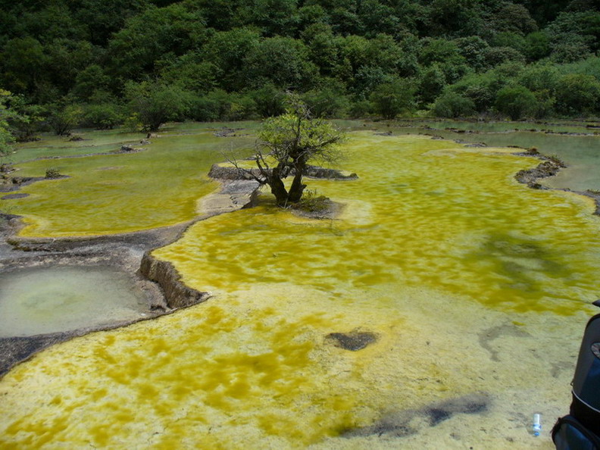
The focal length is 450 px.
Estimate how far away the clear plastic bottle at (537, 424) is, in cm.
407.0
